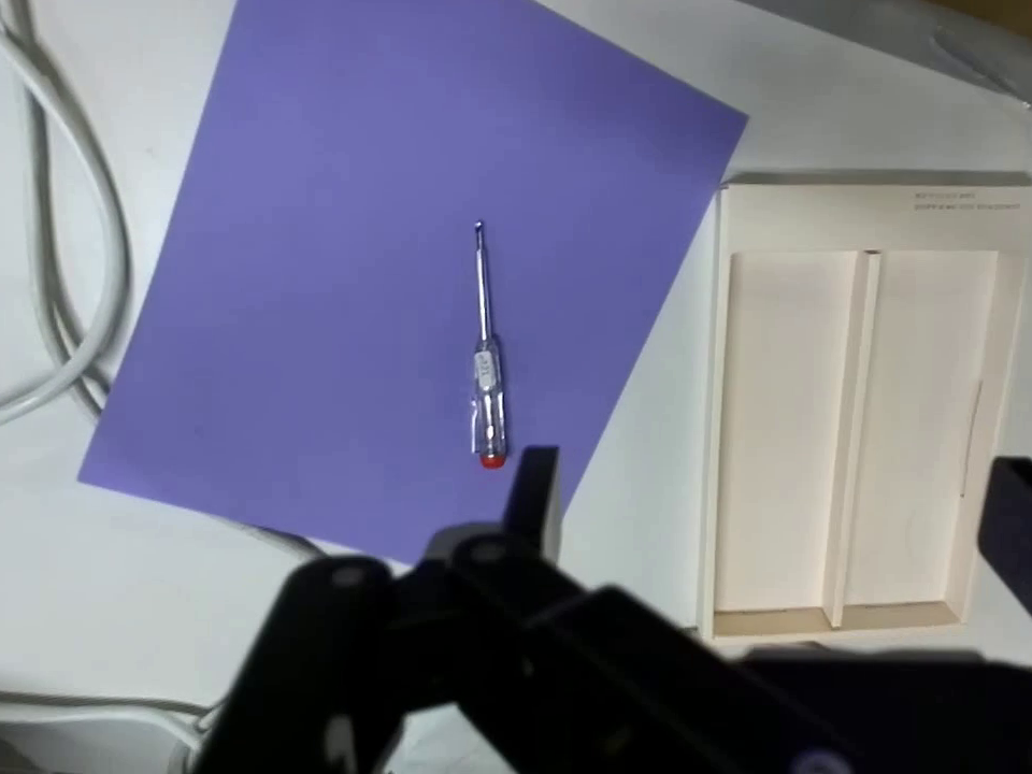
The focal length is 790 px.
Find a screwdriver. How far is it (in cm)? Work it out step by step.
Location: (488, 406)
Edge pixels: (478, 222), (491, 467)
Size in pixels = sqrt((491 - 478)**2 + (467 - 222)**2) = 245 px
Physical size ~ 14.2 cm
Depth = focal length * physical size / size in pixels = 790 * 14.2 / 245 = 45.8 cm
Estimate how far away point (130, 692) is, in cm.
49.1
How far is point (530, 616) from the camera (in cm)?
9.7
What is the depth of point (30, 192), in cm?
39.6
